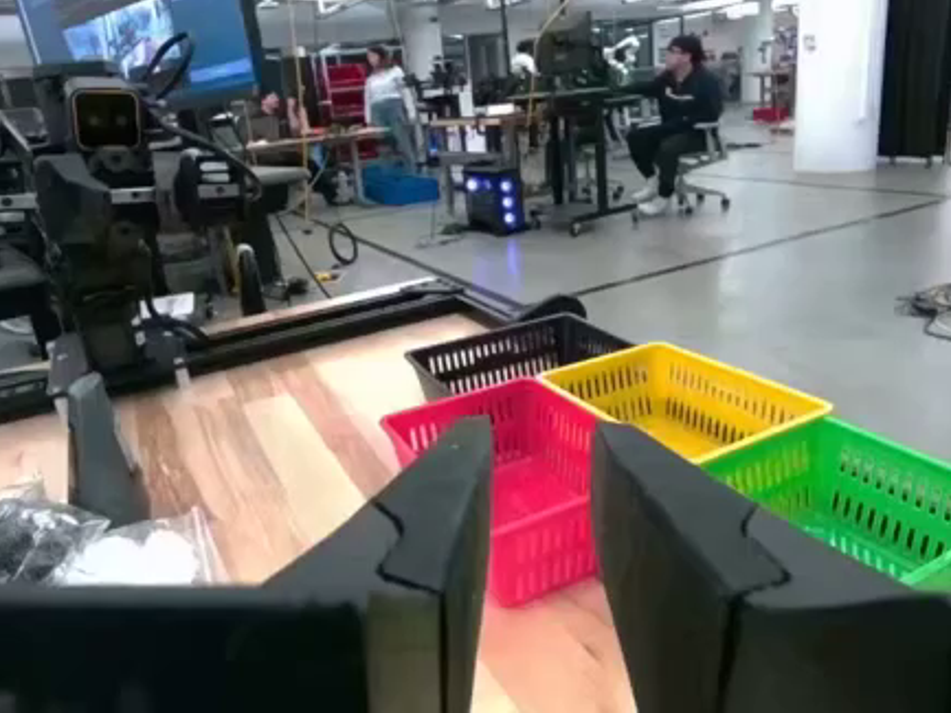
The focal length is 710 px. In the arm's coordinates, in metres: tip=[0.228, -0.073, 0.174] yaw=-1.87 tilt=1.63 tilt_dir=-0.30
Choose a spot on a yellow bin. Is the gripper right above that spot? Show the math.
Yellow bin: at (703, 404)
Spot straight below the gripper: below the image
Gap right in the image ≈ 0.130 m
Gap up in the image ≈ 0.354 m
Image right, in the arm's axes = (cos(yaw), sin(yaw)) = (cos(-1.87), sin(-1.87)) = (-0.295, -0.956)
Image up, in the arm's axes = (-sin(yaw), cos(yaw)) = (0.956, -0.295)
Move = gap right × image right + gap up × image up = 0.130 × (-0.295, -0.956) + 0.354 × (0.956, -0.295) = (0.300, -0.229) m
New position = tip + move = (0.228, -0.073) + (0.300, -0.229) = (0.528, -0.302) m
Distance to move = √(0.300² + (-0.229)²) = 0.377 m
Lined up (within 0.02 m)? 0.377 ≥ 0.02, so no
